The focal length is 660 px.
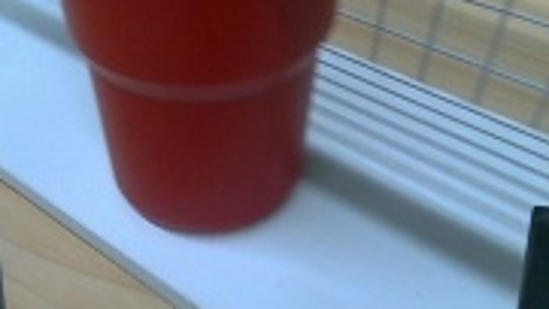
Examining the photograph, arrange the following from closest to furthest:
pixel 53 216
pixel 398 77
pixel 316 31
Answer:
pixel 316 31 < pixel 53 216 < pixel 398 77

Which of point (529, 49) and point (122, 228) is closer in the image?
point (122, 228)

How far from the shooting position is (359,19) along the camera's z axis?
14.08 inches

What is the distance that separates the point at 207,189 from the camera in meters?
0.215

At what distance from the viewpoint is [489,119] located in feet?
0.944

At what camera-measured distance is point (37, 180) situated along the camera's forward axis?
25.1 cm

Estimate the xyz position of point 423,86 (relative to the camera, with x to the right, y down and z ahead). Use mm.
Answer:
(65, -30, 304)

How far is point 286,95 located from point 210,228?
58 mm

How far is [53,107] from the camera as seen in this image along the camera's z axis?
28.7cm

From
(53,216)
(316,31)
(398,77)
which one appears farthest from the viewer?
(398,77)

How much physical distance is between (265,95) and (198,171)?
0.034m

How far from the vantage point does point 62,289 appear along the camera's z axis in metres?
0.228

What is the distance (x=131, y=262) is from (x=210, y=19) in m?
0.097

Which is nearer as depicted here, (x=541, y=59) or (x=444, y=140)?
(x=444, y=140)

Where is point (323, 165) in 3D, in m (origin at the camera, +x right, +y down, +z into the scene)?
(0.018, 0.004, 0.262)

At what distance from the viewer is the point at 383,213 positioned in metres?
0.244

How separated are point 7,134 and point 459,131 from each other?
0.189m

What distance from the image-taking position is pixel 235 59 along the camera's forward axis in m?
0.178

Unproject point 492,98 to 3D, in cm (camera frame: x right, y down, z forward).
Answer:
(9.9, -2.5, 31.7)

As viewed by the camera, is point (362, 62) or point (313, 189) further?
point (362, 62)

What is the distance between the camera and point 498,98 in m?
0.317

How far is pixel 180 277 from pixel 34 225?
0.233 feet

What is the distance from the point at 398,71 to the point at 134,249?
16.5 centimetres
